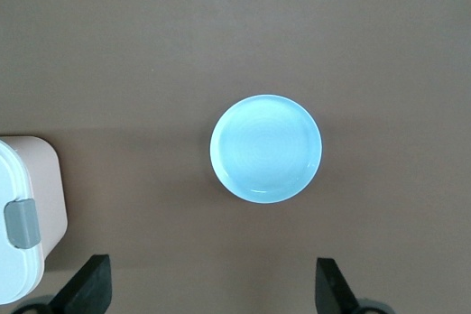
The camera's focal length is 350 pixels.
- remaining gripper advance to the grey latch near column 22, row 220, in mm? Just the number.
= 279
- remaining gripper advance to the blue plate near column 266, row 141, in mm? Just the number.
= 425
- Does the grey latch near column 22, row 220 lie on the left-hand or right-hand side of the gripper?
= left
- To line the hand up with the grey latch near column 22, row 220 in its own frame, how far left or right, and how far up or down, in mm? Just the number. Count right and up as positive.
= -268, -79
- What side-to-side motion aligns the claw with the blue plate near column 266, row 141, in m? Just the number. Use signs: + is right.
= 0.060
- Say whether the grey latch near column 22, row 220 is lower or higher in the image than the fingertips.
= higher
